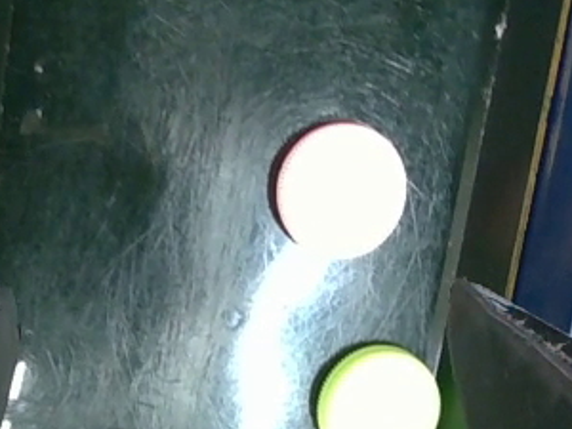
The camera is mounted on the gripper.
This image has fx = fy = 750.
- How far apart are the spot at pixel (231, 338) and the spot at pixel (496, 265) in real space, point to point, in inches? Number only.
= 3.7
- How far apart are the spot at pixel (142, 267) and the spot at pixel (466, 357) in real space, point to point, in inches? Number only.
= 5.0
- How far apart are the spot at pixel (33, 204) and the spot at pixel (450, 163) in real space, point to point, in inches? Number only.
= 5.6
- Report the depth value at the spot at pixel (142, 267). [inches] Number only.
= 9.4
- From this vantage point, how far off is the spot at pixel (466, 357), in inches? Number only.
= 5.6
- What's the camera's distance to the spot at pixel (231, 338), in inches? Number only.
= 9.9
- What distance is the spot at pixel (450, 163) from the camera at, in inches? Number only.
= 10.5
